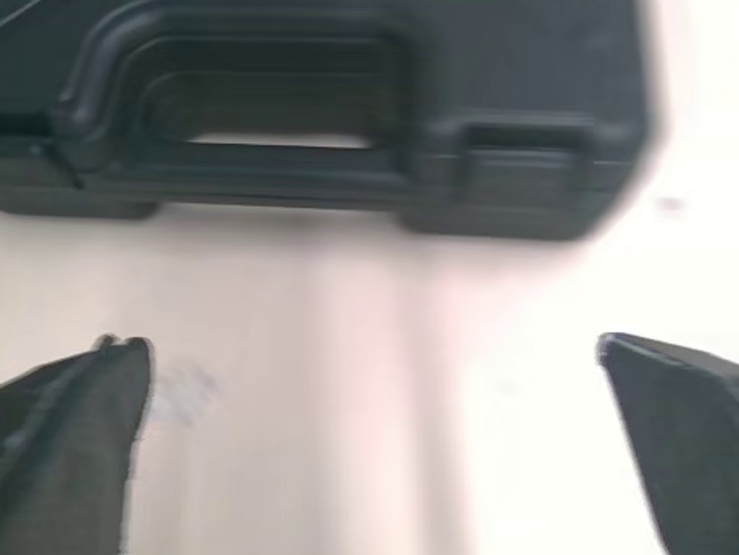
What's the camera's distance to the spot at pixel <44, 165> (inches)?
Its depth is about 7.5 in.
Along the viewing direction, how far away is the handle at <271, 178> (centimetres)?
I'd estimate 19.1 cm.
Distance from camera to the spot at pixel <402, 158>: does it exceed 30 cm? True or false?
false
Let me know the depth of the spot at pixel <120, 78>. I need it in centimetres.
It's about 18.9 cm away.
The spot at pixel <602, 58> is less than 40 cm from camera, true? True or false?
true
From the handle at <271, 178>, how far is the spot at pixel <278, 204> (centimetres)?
It's about 1.1 cm.
